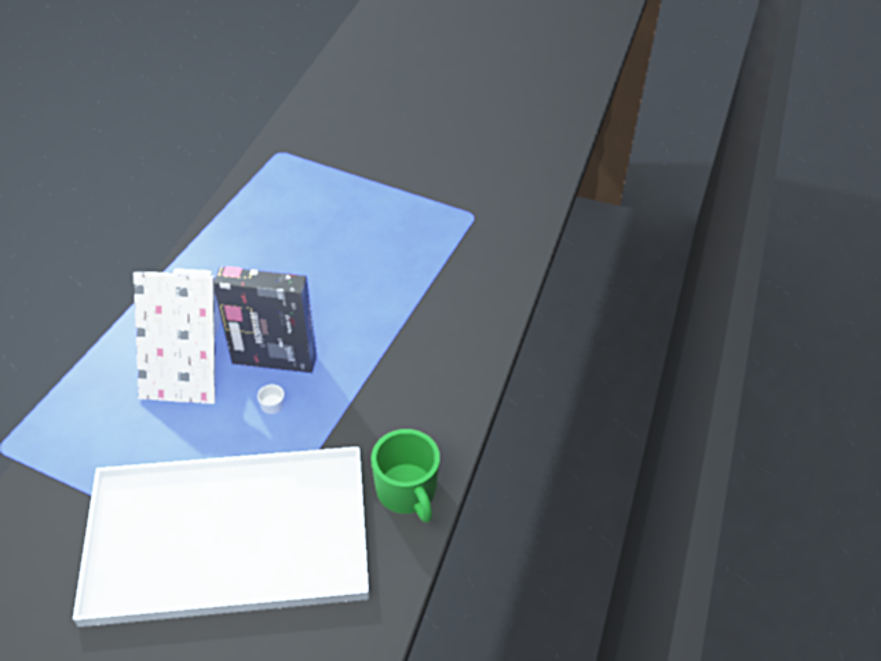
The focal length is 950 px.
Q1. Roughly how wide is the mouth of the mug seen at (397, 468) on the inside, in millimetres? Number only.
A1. 66

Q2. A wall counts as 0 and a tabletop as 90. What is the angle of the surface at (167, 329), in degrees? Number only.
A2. 33

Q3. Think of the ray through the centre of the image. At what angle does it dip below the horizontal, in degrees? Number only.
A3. 48

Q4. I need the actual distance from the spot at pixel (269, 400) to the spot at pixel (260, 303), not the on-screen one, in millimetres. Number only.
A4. 131

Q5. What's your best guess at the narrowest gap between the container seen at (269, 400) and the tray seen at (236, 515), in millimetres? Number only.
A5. 71

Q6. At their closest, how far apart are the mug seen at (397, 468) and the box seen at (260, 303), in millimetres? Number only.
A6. 171

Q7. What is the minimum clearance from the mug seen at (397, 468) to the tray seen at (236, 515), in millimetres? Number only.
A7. 16

